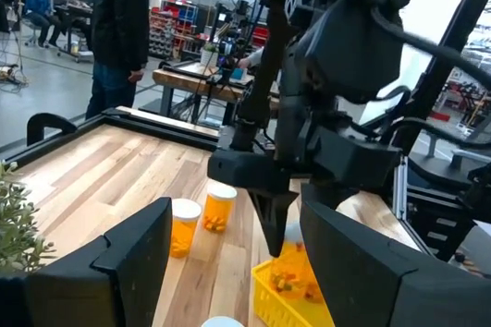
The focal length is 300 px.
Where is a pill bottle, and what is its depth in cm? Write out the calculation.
Position in the image: (186, 207)
Edges: (184, 255), (187, 199)
Size in pixels = √((187 - 184)² + (255 - 199)²) = 56 px
Actual size ≈ 7.5 cm
Distance = focal length × actual size / size in pixels = 300 × 7.5 / 56 = 40.2 cm
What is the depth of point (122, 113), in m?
0.838
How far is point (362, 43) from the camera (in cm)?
20.1
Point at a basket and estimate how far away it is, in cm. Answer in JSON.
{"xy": [282, 312], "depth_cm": 29.8}
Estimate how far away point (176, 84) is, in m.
1.596
